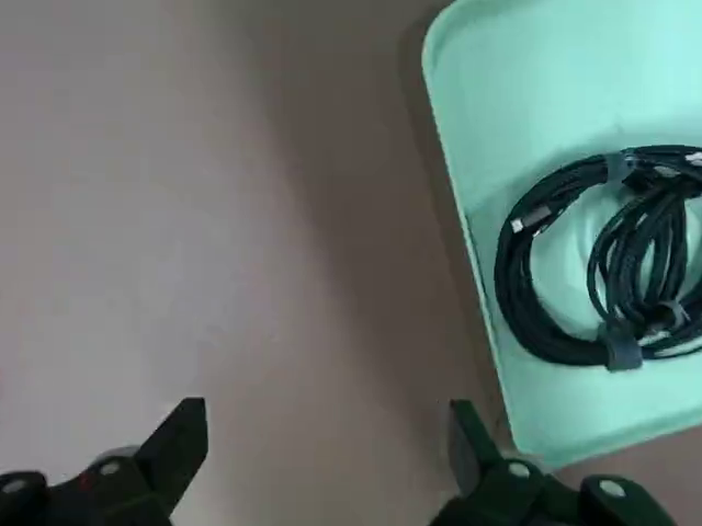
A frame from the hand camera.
How far must you still advance to be level with the green tray located at (540, 84) (centimeters)? 16.0
Which way should you move, and how far in each direction, so you point directly at the green tray located at (540, 84) (centimeters)? right 13.5; up 16.0
